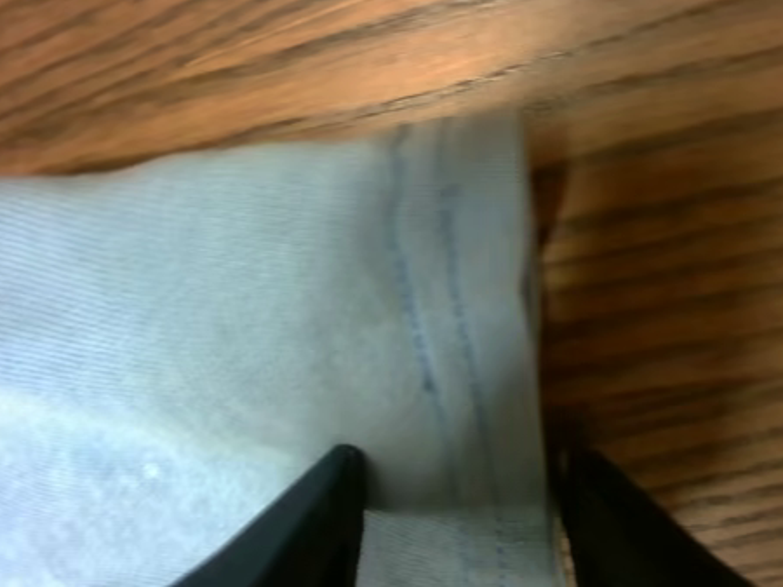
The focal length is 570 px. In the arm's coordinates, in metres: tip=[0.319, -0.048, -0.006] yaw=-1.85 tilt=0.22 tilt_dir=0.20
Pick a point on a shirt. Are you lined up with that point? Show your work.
Shirt: at (173, 309)
Where the gripper would land: (461, 478)
Gap right in the image ≈ -0.046 m
Gap up in the image ≈ 0.029 m
Image right, in the arm's axes = (cos(yaw), sin(yaw)) = (cos(-1.85), sin(-1.85)) = (-0.276, -0.961)
Image up, in the arm's axes = (-sin(yaw), cos(yaw)) = (0.961, -0.276)
Move = gap right × image right + gap up × image up = -0.046 × (-0.276, -0.961) + 0.029 × (0.961, -0.276) = (0.041, 0.036) m
Goal = tip + move = (0.319, -0.048) + (0.041, 0.036) = (0.360, -0.012) m
Distance to move = √(0.041² + 0.036²) = 0.055 m
Lined up (within 0.02 m)? 0.055 ≥ 0.02, so no
